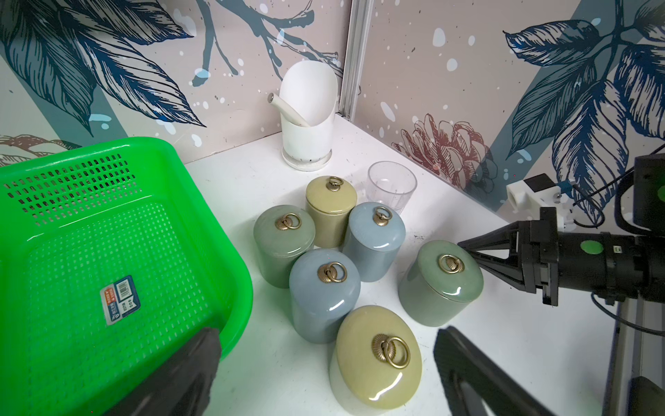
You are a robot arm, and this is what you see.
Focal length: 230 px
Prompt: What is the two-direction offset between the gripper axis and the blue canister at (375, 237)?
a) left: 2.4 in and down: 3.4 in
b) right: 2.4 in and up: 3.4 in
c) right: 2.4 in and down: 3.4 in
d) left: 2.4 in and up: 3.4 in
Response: c

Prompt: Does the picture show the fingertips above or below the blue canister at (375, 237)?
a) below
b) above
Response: a

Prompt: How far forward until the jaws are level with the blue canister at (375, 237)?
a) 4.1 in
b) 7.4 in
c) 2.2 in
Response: b

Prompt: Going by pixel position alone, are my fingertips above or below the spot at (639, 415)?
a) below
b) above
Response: b

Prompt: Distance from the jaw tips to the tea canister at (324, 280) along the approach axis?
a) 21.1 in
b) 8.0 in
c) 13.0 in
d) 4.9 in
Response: d

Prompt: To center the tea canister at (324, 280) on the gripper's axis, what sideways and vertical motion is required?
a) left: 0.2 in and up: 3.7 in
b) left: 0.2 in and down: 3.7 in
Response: b

